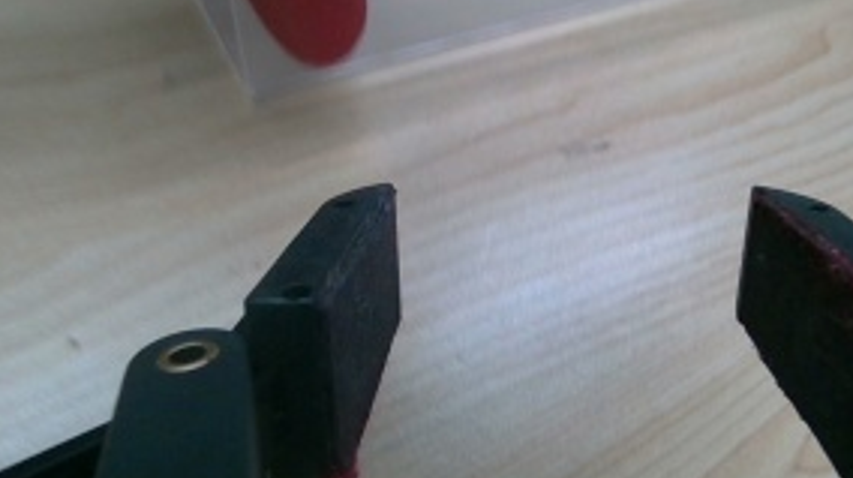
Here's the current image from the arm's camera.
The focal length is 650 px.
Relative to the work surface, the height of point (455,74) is zero inches.
